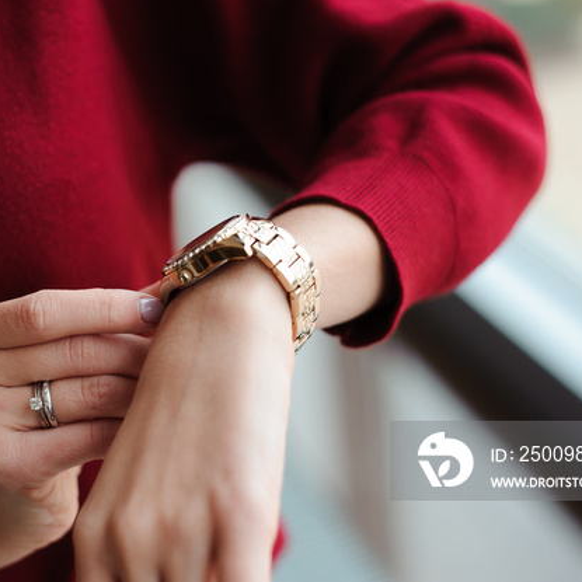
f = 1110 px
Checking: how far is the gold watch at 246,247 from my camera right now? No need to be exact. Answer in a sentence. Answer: Along the camera's viewing axis, the gold watch at 246,247 is 43 centimeters out.
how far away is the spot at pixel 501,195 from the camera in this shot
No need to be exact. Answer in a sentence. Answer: Measured from the camera, the spot at pixel 501,195 is 54 centimeters away.
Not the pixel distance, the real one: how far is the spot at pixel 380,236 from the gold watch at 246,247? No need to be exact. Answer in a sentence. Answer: As the crow flies, the spot at pixel 380,236 to the gold watch at 246,247 is 8 centimeters.
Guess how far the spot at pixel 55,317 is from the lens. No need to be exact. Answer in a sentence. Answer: Along the camera's viewing axis, the spot at pixel 55,317 is 43 centimeters out.
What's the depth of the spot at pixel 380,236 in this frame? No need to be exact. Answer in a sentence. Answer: The spot at pixel 380,236 has a depth from the camera of 49 centimeters.
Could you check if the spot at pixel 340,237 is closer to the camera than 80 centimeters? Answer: yes
